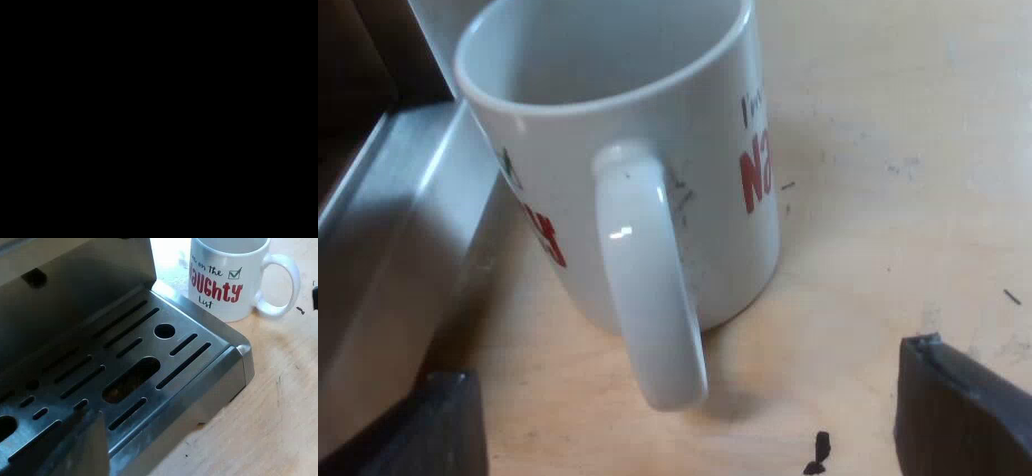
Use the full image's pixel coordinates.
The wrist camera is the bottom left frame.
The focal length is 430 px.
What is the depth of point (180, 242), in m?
0.57
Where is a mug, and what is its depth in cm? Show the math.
Pixel: (226, 264)
Endpoints: (188, 265), (295, 265)
Span in the image = 295 - 188 = 107 px
Physical span ≈ 10.8 cm
Depth = focal length · physical span / span in the image = 430 · 10.8 / 107 = 43.4 cm
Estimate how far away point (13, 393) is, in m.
0.33
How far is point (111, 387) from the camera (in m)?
0.34
